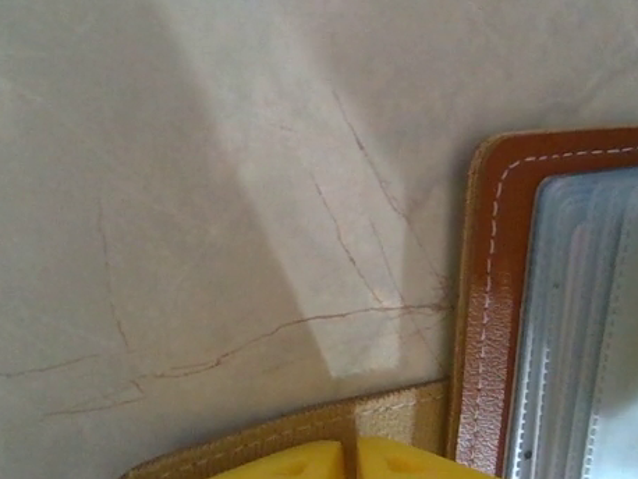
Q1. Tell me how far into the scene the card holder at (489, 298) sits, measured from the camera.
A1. I'd say 3.3 in.

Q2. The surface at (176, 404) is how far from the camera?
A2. It's roughly 3.1 in from the lens.

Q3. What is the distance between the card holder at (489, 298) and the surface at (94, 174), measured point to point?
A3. Somewhere around 2.3 in.

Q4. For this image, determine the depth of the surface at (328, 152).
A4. It's 2.9 in away.

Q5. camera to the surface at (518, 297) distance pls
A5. It's roughly 3.3 in from the lens.

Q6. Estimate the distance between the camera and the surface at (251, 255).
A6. Close to 3.0 in.

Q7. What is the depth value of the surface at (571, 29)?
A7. It's roughly 3.1 in from the lens.

